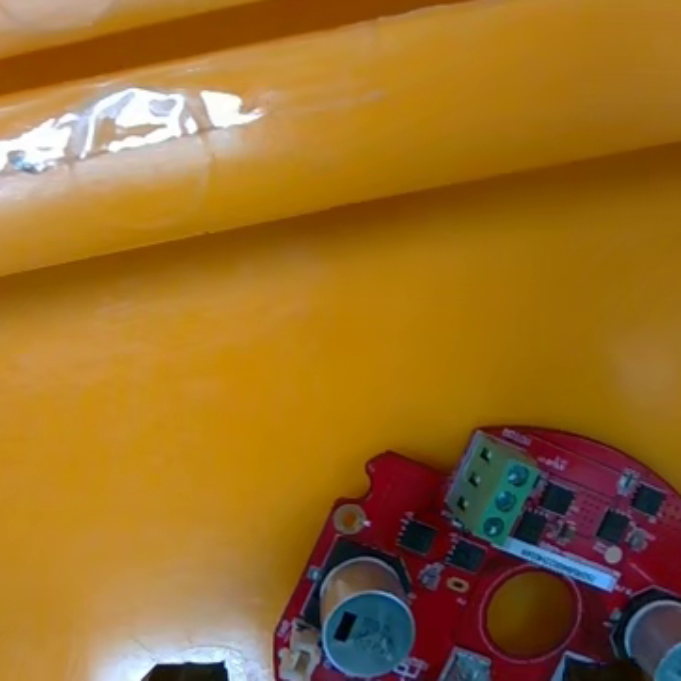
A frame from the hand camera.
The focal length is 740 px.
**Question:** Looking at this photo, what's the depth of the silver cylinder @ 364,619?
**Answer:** 5.0 inches

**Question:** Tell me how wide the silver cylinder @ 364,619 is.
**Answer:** 0.6 inches

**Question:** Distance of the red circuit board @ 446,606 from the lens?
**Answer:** 5.7 inches

